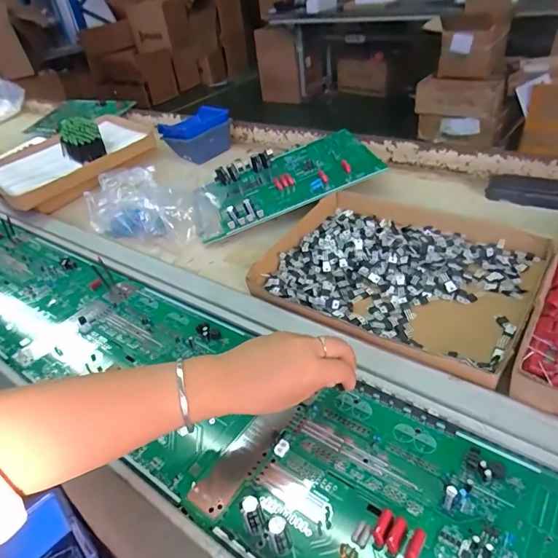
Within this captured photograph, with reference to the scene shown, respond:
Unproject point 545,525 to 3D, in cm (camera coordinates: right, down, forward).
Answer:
(19.2, 17.8, 30.5)

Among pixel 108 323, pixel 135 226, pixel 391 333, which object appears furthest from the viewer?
pixel 135 226

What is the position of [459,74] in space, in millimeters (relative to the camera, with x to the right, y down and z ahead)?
(1020, -1156, 2394)

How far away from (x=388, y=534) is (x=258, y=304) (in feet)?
0.95

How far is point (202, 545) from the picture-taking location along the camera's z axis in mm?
312

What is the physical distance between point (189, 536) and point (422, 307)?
0.33 m

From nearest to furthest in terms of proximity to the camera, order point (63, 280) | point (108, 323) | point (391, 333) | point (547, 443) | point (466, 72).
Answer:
point (547, 443) → point (391, 333) → point (108, 323) → point (63, 280) → point (466, 72)

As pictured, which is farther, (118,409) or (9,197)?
(9,197)

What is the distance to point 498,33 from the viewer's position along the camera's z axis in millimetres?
2361

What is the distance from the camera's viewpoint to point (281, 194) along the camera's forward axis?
2.298 feet

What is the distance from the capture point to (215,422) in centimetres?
40.5

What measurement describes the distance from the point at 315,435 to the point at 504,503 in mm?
155

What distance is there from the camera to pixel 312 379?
34.2cm

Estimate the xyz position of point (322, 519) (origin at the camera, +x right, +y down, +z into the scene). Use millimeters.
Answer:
(33, 185, 326)

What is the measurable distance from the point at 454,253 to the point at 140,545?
18.24 inches

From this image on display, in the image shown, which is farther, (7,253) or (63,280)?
(7,253)

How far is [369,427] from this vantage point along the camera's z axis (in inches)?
15.14

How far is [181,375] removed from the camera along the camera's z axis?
0.34 metres

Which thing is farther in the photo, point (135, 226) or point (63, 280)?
point (135, 226)

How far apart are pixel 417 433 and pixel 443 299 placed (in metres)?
0.18

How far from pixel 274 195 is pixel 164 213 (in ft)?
0.60

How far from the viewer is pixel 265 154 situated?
77.4cm

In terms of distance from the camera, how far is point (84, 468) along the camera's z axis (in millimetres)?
318
